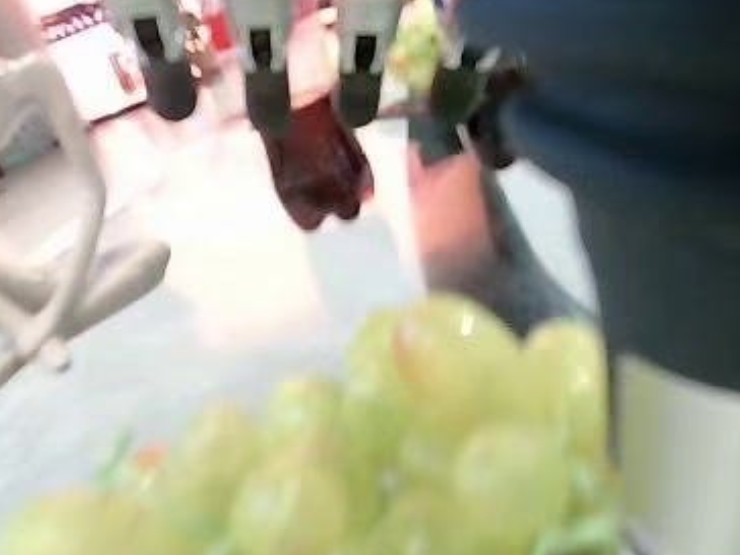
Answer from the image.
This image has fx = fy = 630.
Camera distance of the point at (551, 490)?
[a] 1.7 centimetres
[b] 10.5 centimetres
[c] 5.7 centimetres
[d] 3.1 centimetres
b
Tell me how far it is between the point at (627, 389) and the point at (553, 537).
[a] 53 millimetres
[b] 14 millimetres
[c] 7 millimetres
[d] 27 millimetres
a
